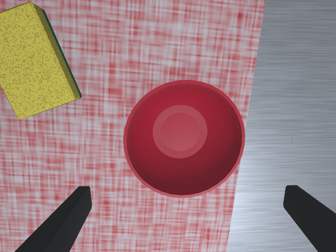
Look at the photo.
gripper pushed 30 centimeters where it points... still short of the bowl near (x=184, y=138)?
no
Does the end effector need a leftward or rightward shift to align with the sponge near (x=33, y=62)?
Left, I think.
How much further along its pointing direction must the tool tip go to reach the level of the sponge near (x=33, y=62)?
Around 0.109 meters to go.
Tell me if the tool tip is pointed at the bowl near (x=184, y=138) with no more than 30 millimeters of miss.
yes
